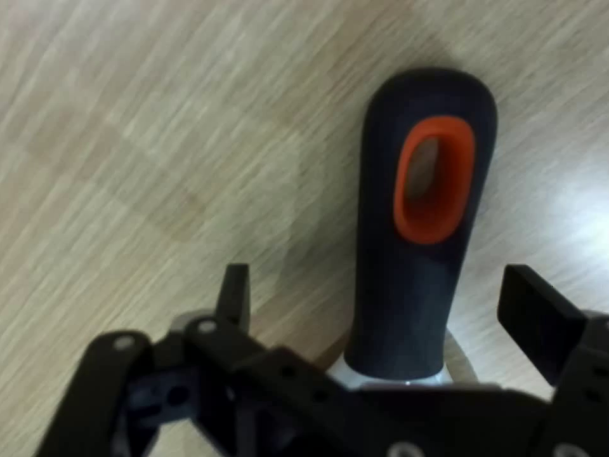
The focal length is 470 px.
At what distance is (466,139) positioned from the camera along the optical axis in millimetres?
129

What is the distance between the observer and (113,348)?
102 mm

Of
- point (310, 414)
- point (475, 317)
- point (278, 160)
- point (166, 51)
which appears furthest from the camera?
point (475, 317)

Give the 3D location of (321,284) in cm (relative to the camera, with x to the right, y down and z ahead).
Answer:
(0.7, 2.2, 18.1)

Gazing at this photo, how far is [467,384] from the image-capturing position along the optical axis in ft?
0.327

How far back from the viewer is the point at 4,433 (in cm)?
22.9

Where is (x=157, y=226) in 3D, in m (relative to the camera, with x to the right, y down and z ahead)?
(-0.053, -0.001, 0.164)

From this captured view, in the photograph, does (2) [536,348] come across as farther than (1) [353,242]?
No

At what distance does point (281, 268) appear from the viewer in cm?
17.7

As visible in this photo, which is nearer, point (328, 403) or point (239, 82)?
point (328, 403)

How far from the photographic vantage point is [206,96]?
13.9cm

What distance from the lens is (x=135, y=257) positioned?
0.171m

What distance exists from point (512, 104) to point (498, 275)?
0.068 metres

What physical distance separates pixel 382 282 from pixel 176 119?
0.084 metres

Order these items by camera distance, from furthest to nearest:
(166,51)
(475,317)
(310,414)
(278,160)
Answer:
(475,317) → (278,160) → (166,51) → (310,414)

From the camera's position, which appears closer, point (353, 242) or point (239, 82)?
point (239, 82)

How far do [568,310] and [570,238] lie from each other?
5.3 centimetres

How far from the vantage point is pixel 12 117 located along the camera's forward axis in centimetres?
14.0

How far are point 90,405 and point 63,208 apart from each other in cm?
9.3

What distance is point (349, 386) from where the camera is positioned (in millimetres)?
175

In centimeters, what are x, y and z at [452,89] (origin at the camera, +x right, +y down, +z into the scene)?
(3.9, -3.6, 12.4)

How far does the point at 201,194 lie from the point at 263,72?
47 millimetres

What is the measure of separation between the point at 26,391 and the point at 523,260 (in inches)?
8.77
